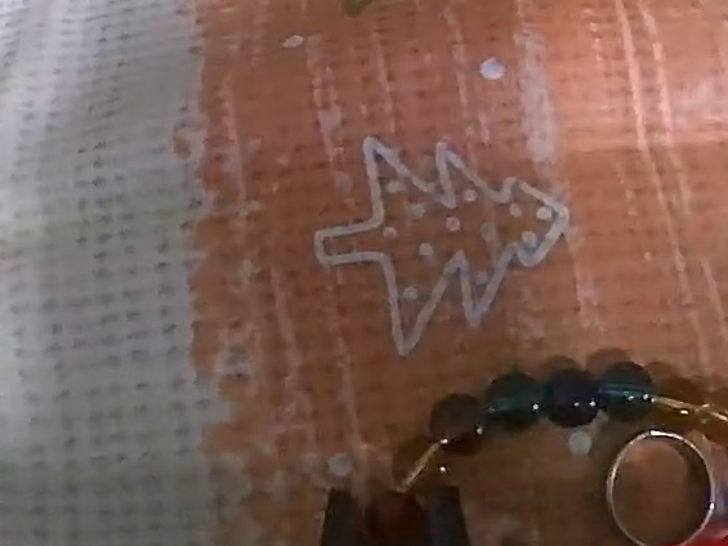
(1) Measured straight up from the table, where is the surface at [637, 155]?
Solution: The surface at [637, 155] is 0.0 cm above the table.
